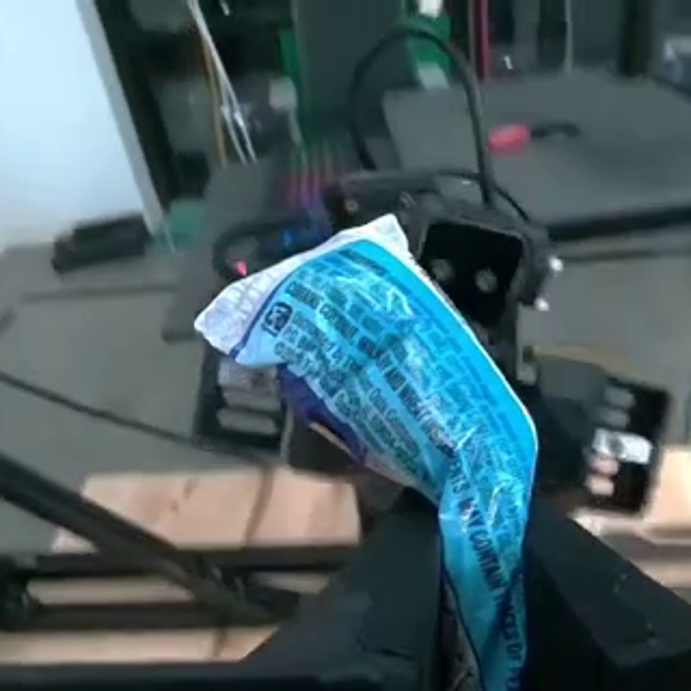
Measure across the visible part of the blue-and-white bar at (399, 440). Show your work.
Physical size ≈ 6.3 cm
Edge pixels: (300, 254), (523, 671)
Apparent size = √((523 - 300)² + (671 - 254)²) = 473 px
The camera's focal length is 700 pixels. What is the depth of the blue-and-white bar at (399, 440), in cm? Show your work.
Depth = focal length · physical size / apparent size = 700 · 6.3 / 473 = 9.3 cm
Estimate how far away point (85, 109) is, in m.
3.167
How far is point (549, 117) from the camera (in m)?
1.100
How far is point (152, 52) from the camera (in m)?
3.286
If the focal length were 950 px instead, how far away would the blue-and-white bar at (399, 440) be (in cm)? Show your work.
Depth = focal length · physical size / apparent size = 950 · 6.3 / 473 = 12.7 cm
